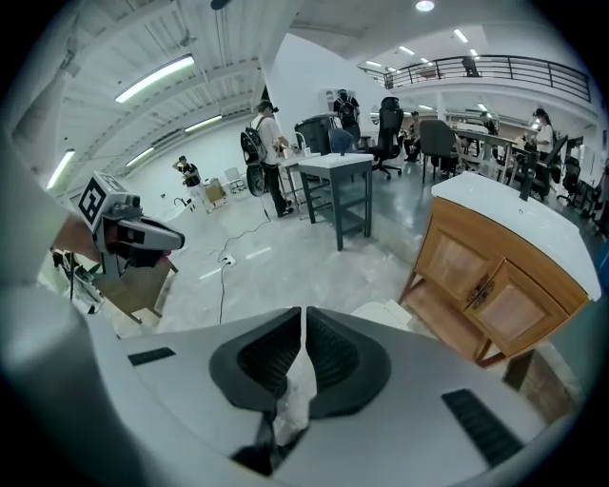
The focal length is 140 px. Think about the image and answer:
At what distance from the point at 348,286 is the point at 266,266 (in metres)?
0.791

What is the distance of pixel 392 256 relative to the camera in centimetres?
112.5

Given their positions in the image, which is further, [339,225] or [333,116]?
[333,116]

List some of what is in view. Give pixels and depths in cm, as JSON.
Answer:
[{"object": "bin", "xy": [388, 314], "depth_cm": 43.9}]

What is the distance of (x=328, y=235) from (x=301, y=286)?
0.686 meters

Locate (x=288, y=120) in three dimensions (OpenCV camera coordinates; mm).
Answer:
(-297, -2130, 2125)

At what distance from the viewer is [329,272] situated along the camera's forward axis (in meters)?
1.161

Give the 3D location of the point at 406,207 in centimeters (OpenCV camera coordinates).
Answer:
(92.1, -29.4, 114.4)

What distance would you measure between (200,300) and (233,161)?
16.596 ft

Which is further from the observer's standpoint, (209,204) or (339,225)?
(209,204)

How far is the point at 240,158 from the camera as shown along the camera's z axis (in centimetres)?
454.7

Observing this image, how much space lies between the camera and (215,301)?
3.739 ft

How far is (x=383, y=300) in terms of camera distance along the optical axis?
853mm

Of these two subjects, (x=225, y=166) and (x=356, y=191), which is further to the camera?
(x=225, y=166)

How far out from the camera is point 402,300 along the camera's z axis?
0.730 m

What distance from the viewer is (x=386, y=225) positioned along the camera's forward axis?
1118mm

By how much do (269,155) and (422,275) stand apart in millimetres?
1904

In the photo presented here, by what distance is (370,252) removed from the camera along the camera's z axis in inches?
48.26
